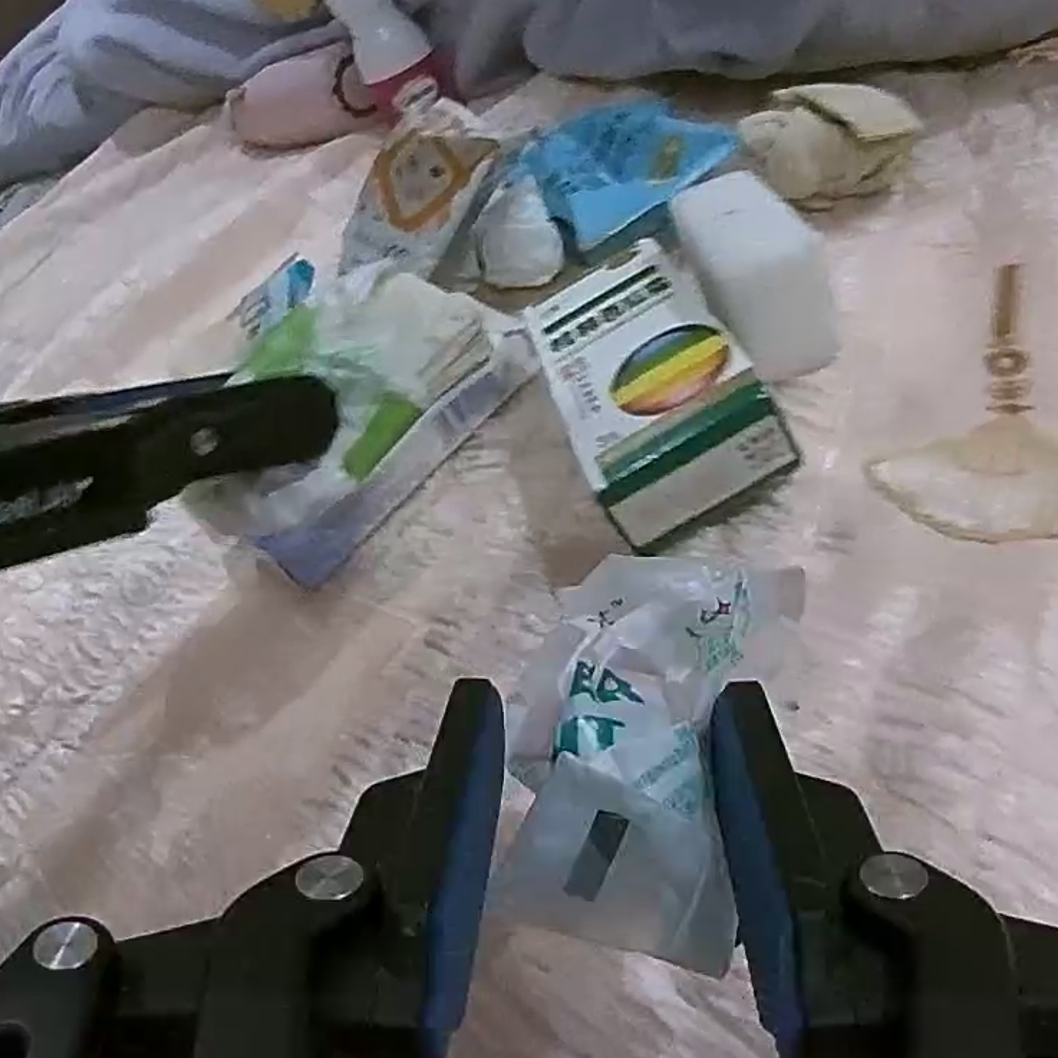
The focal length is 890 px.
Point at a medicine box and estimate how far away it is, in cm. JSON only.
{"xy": [668, 385], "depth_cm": 22.6}
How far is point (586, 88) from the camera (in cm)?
43.7
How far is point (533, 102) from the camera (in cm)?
44.4
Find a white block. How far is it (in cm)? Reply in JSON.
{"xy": [752, 270], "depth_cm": 22.6}
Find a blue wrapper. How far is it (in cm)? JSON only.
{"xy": [609, 155], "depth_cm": 35.4}
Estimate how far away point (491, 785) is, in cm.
10.3
